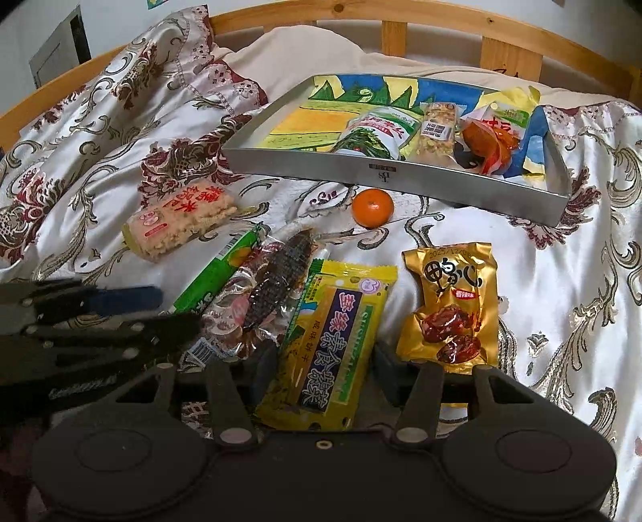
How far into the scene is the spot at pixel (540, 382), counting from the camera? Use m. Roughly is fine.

Around 0.14 meters.

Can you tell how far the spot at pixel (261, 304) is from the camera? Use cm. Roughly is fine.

Roughly 19 centimeters.

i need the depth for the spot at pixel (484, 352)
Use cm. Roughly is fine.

Its depth is about 15 centimeters.

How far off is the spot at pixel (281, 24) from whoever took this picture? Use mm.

About 462 millimeters from the camera.

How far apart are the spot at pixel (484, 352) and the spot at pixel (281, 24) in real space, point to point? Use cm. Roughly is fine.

Best guess: 68 centimeters.

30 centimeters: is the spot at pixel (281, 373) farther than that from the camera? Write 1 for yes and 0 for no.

0

